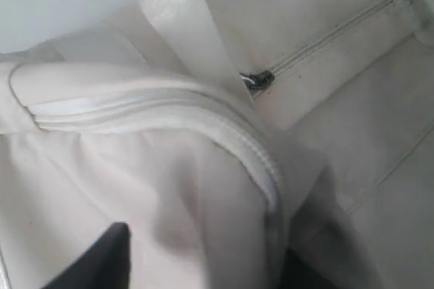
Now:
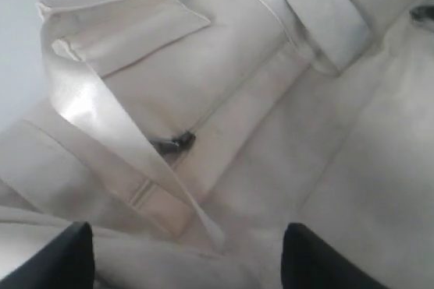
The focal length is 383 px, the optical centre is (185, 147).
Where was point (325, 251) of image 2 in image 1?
on the gripper
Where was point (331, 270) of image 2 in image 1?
on the gripper
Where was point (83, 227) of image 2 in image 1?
on the gripper
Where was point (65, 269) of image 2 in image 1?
on the gripper
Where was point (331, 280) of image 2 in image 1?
on the gripper
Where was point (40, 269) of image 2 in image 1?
on the gripper
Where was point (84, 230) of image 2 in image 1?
on the gripper
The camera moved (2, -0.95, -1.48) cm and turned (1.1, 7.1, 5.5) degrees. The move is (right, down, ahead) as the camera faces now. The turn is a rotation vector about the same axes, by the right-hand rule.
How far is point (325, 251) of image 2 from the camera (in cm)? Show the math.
Same point in image 1: it moves with the camera, so can't triangulate
Depth: about 9.6 cm
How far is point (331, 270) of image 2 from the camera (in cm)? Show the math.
Same point in image 1: it moves with the camera, so can't triangulate
Depth: about 8.8 cm
